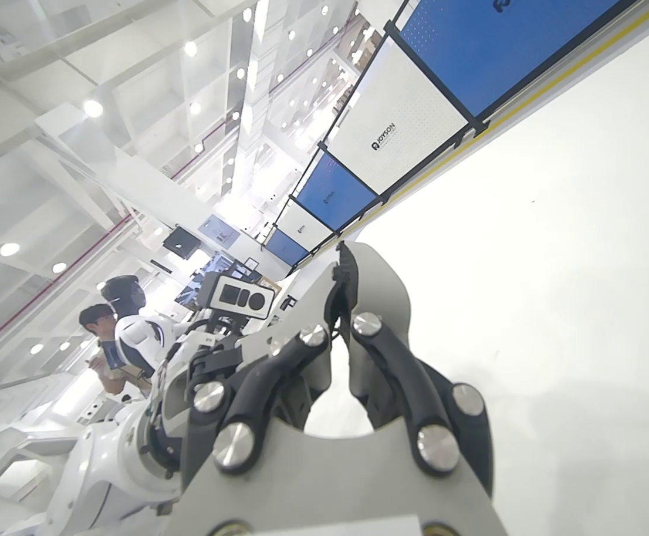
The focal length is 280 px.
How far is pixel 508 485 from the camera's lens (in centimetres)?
14.2

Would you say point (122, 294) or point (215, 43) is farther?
point (215, 43)

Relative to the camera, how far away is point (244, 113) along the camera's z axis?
22.749ft

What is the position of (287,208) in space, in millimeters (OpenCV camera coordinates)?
(-529, -952, 4223)

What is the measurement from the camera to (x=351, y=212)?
12.039ft

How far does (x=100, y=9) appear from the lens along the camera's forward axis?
4593 millimetres

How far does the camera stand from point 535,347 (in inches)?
6.88

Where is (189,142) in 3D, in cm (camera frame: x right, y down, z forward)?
(-329.2, -313.6, 676.5)

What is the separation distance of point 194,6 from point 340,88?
349.0cm

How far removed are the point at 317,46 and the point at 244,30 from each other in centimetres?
187.4

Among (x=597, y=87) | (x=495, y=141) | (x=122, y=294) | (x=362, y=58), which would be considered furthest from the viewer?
(x=362, y=58)

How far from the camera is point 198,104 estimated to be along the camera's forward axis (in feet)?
21.278

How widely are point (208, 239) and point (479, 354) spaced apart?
18.391 ft

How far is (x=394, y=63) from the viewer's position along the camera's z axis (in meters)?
2.050

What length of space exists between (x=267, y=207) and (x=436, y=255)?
695.6 cm

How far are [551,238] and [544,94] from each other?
212.7 cm

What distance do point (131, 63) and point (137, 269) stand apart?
13.803ft

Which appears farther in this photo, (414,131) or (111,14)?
(111,14)

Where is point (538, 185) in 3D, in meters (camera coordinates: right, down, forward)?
(0.239, -0.092, 0.272)

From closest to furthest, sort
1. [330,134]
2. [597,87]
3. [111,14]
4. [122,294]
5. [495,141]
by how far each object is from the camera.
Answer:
[597,87]
[495,141]
[122,294]
[330,134]
[111,14]

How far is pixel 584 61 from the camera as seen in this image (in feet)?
4.616

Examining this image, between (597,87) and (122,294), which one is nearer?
(597,87)

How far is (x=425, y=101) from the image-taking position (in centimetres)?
215.6
